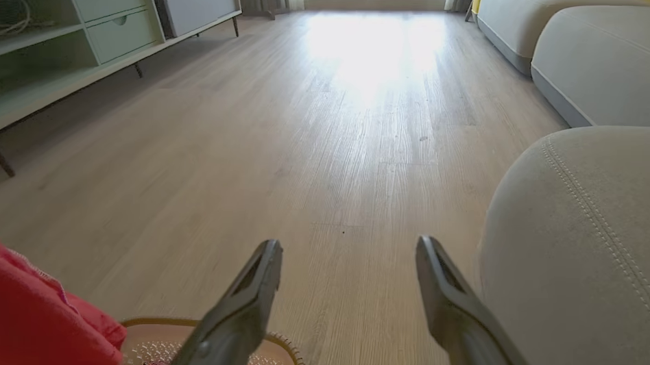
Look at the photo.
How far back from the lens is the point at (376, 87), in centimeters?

It's about 156.3 centimeters away.

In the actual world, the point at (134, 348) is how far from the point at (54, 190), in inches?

Just about 33.2 inches.

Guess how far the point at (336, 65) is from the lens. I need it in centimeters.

I'd estimate 188.5 centimeters.

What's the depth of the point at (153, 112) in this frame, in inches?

About 57.3 inches.

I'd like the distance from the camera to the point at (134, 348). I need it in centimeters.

Depth: 41.8 centimeters.

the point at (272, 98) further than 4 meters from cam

Nope

